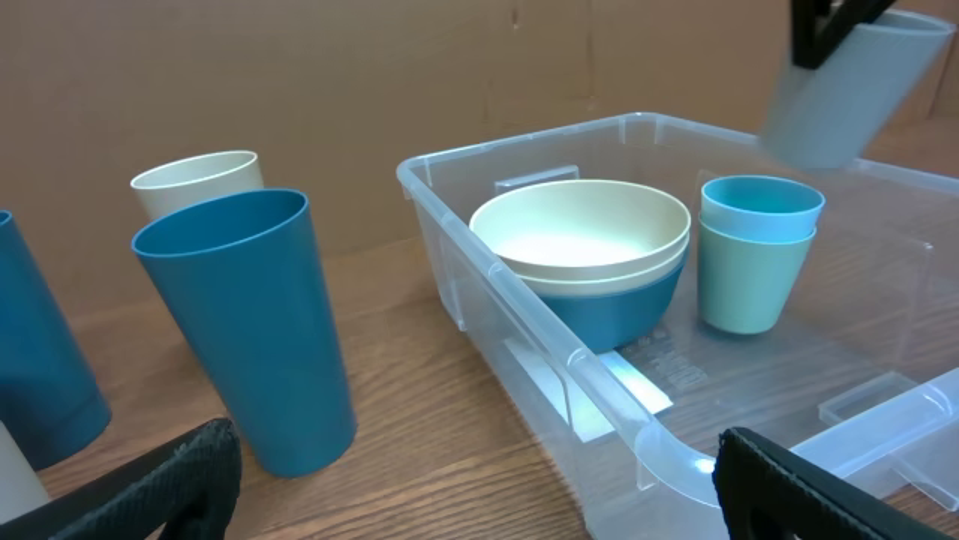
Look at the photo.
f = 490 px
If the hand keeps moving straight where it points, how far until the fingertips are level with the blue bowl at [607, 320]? 22.0 cm.
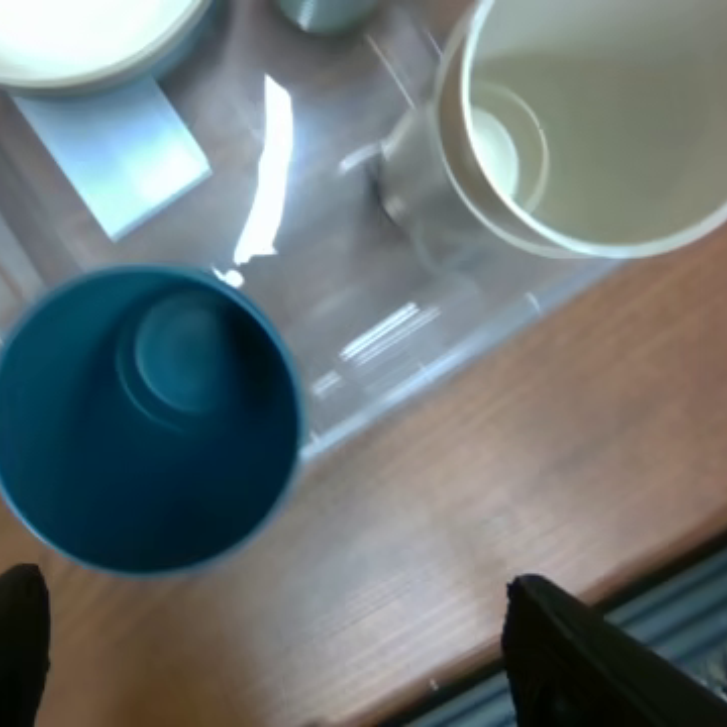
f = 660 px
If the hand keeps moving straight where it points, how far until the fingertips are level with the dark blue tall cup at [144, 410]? 24.8 cm.
